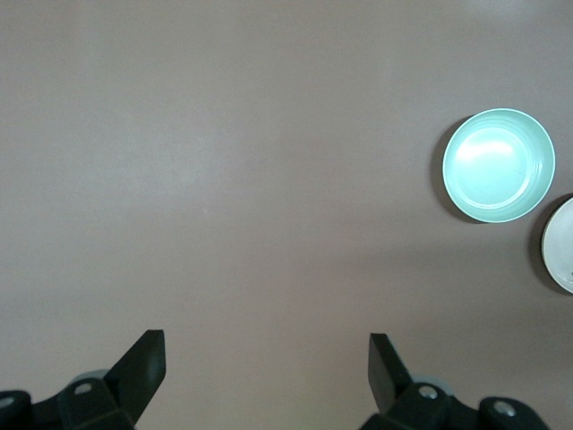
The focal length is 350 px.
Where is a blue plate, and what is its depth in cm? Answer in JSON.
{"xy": [500, 154], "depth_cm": 62.0}
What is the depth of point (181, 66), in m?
0.61
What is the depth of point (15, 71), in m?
0.61
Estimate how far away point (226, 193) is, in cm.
63.2
